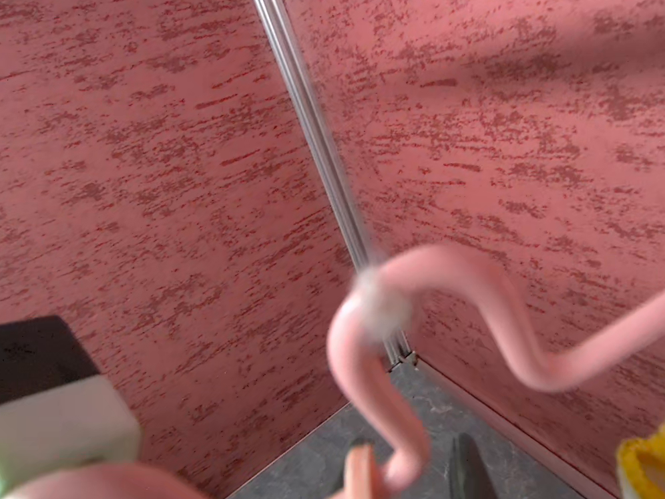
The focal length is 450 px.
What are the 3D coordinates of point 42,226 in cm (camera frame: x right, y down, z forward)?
(-37.6, -3.3, 68.2)

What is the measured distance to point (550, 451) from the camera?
57.9 centimetres

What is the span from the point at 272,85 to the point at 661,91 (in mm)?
617

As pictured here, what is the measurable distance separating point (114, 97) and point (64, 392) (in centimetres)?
64.3

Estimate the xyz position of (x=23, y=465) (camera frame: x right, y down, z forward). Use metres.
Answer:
(-0.063, 0.041, 0.112)

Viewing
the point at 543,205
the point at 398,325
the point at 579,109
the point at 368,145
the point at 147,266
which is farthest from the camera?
the point at 147,266

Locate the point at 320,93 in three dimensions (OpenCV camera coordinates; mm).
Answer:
(-15, -240, 732)

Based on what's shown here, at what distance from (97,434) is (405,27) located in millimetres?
436

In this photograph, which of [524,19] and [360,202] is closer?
[524,19]

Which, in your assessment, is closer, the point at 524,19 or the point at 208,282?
the point at 524,19

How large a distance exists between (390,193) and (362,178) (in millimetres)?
81

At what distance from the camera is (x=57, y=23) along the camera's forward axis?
64.2cm

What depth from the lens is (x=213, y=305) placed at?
2.586ft

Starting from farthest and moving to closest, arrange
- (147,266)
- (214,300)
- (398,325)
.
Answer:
(214,300) > (147,266) > (398,325)

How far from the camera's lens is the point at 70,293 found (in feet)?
2.331

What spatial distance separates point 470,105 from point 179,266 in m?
0.522

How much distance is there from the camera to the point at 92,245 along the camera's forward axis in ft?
2.325

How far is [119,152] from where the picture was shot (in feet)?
2.288

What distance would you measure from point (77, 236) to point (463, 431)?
0.609m

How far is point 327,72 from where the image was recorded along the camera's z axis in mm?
670

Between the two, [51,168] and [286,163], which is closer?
[51,168]

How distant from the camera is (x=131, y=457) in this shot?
132mm

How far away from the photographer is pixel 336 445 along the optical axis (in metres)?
0.771
